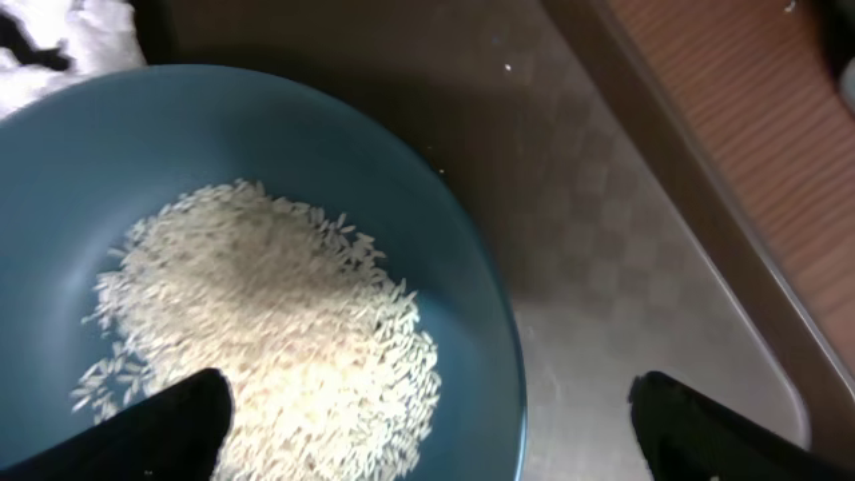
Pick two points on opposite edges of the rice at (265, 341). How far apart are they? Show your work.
Actual size ≈ 14.4 cm
Edges: (97, 281), (437, 402)
Size in the image = √((437 − 97)² + (402 − 281)²) = 361 px
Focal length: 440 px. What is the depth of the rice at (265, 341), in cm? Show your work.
Depth = focal length × actual size / size in the image = 440 × 14.4 / 361 = 17.6 cm
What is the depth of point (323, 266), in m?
0.172
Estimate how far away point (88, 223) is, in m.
0.164
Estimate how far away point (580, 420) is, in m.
0.172
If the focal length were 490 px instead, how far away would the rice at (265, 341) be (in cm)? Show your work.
Depth = focal length × actual size / size in the image = 490 × 14.4 / 361 = 19.5 cm
